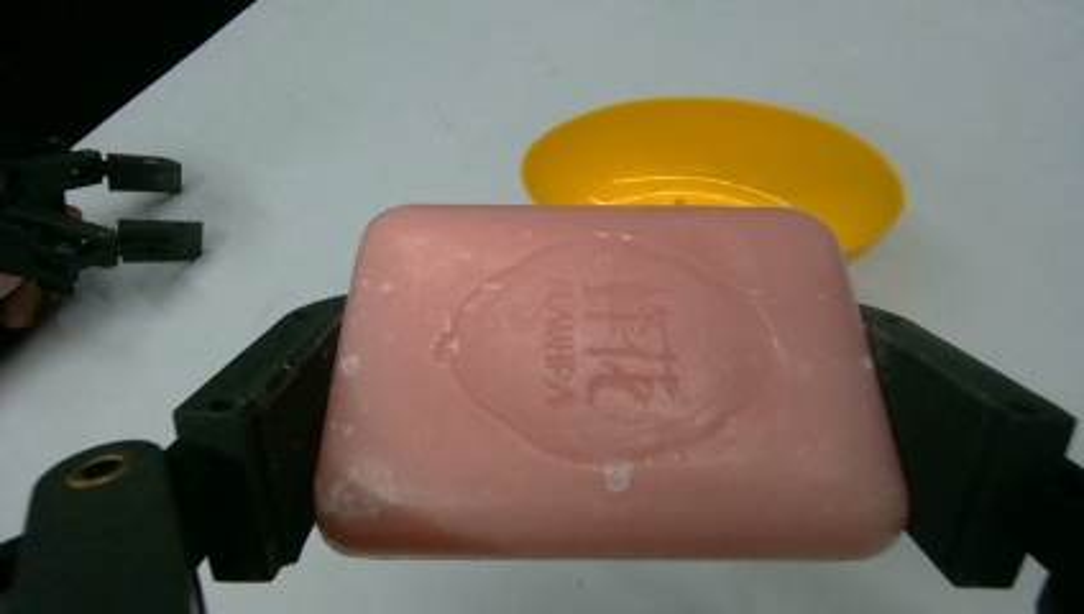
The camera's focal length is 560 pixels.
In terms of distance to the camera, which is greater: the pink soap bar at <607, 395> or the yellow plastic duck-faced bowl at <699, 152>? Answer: My answer is the yellow plastic duck-faced bowl.
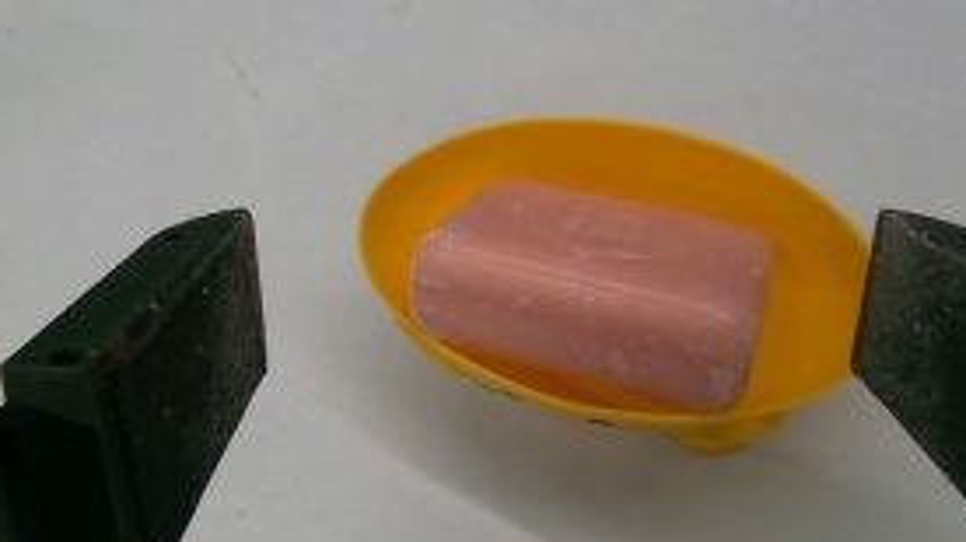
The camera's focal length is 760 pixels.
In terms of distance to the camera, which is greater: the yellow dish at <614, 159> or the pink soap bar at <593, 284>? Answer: My answer is the yellow dish.
